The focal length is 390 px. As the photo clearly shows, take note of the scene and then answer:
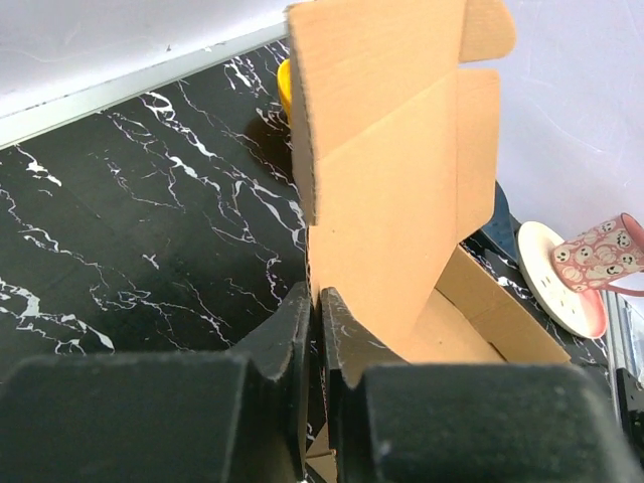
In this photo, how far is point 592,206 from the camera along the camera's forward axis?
2.248ft

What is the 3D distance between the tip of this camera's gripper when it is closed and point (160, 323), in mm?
181

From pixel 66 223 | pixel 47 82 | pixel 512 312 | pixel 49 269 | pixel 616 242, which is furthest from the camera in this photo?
pixel 616 242

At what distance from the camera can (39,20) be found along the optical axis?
27.5 cm

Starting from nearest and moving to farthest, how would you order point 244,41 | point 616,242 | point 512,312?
1. point 512,312
2. point 244,41
3. point 616,242

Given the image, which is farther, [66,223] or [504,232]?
[504,232]

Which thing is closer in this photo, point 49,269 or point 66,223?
point 49,269

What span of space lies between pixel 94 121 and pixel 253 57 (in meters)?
0.242

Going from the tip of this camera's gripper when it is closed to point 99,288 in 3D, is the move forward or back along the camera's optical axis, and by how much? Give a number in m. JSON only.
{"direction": "forward", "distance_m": 0.123}

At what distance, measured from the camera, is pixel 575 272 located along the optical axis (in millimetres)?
618

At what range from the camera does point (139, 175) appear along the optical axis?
33.3 cm

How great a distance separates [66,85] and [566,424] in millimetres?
412

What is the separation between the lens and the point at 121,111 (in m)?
0.355

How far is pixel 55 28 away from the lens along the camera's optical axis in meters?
0.291

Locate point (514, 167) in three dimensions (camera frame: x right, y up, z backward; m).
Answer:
(0.344, 0.140, -0.702)

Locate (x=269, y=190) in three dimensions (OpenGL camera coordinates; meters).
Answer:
(-0.056, 0.056, -0.404)

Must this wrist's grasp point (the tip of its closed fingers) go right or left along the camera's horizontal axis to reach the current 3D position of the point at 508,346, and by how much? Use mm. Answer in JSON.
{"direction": "right", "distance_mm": 220}

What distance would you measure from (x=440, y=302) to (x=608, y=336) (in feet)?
1.316

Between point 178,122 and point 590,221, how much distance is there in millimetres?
705

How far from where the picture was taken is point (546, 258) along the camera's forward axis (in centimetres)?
64.6

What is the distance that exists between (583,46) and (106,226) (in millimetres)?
664

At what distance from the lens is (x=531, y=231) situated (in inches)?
25.86

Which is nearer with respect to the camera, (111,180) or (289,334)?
(289,334)

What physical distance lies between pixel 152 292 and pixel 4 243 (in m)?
0.097

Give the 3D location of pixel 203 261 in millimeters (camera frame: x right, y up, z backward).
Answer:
(-99, -13, -326)

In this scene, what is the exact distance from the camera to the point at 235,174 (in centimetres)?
39.2

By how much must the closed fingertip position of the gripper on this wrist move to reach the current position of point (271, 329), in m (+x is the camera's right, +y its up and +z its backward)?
(-0.011, -0.002, 0.051)
